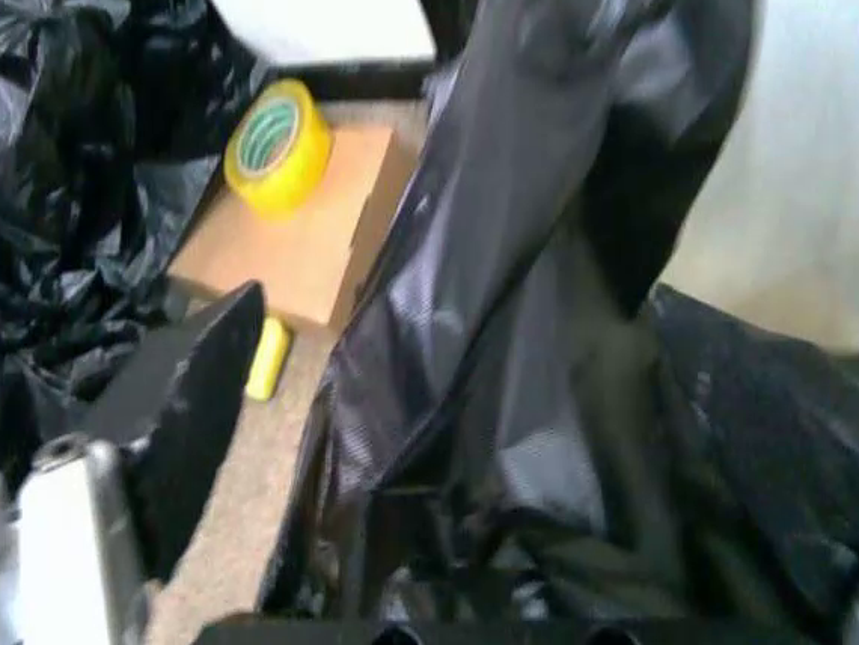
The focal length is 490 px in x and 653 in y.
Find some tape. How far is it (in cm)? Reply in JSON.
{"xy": [279, 146], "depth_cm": 56.8}
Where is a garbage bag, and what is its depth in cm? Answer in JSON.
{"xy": [88, 94], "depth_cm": 53.0}
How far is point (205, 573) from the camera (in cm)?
51.5
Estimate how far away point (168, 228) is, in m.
0.600
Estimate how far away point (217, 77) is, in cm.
67.8
